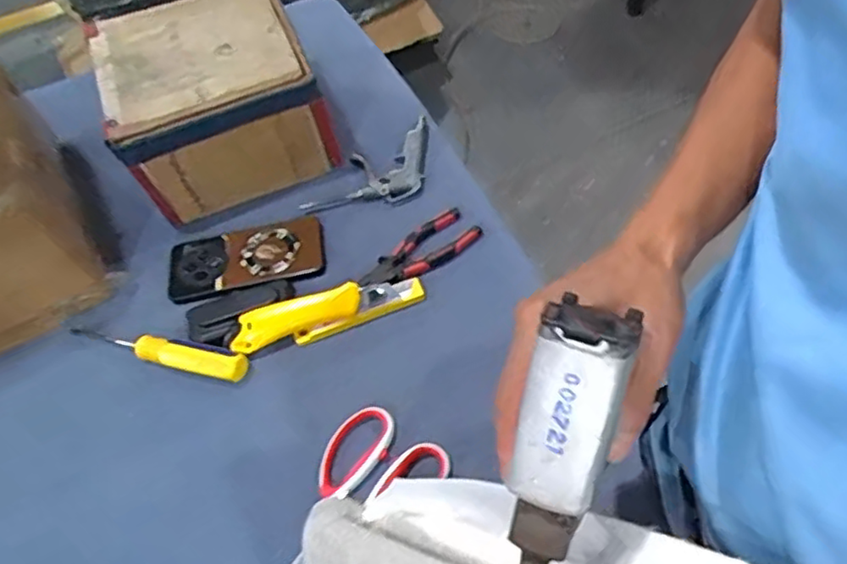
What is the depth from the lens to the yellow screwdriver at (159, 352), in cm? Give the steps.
Edge pixels: (70, 331), (249, 370)
Actual size across the line of sight ≈ 17.9 cm
Size in pixels = √((249 - 70)² + (370 - 331)²) = 183 px
Focal length ≈ 660 px
Depth = focal length · actual size / size in pixels = 660 · 17.9 / 183 = 64.6 cm
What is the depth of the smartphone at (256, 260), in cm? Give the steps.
Edge pixels: (169, 276), (323, 242)
Actual size across the line of sight ≈ 17.0 cm
Size in pixels = √((323 - 169)² + (276 - 242)²) = 158 px
Depth = focal length · actual size / size in pixels = 660 · 17.0 / 158 = 71.0 cm
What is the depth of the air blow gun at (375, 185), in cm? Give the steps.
Edge pixels: (299, 208), (429, 135)
Actual size across the line of sight ≈ 17.0 cm
Size in pixels = √((429 - 299)² + (208 - 135)²) = 149 px
Depth = focal length · actual size / size in pixels = 660 · 17.0 / 149 = 75.3 cm
